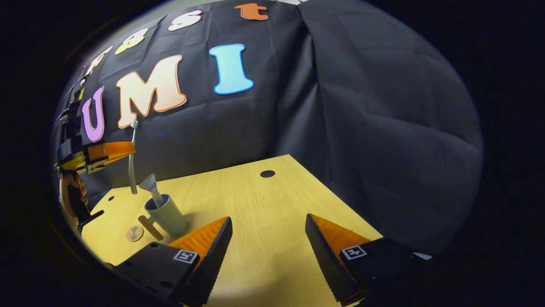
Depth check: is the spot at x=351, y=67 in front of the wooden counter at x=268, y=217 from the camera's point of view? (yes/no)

no

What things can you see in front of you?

Table, cup, grippers, letters, dark cloth

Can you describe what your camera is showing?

A fisheye view shows gripper jaws over a light wooden table with a cup on it, in front of a dark cloth backdrop decorated with colourful letters.

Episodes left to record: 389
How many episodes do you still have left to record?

I have 389 episodes left to record.

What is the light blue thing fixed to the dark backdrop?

A letter I

